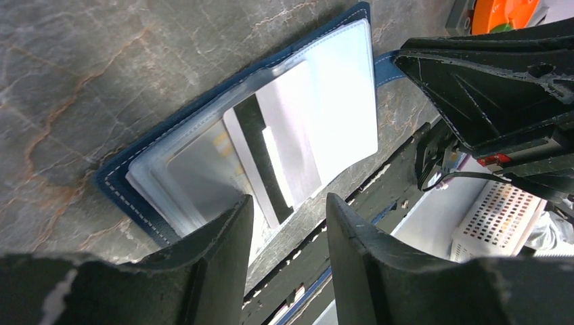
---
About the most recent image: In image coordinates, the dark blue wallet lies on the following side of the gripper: left.
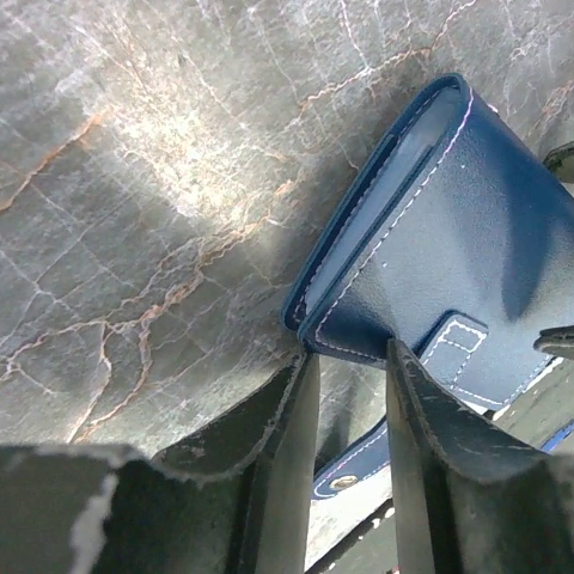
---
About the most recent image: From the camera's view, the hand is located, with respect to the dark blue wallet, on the left.
